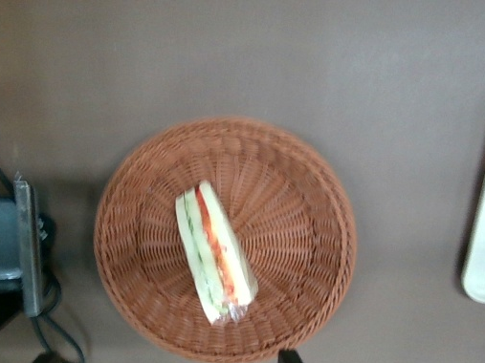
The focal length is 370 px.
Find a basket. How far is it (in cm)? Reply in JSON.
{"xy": [139, 182], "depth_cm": 41.7}
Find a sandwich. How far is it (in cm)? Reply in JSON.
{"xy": [215, 254], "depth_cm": 37.6}
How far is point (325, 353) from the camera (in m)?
0.51
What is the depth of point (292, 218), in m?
0.44
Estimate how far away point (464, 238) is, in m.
0.45
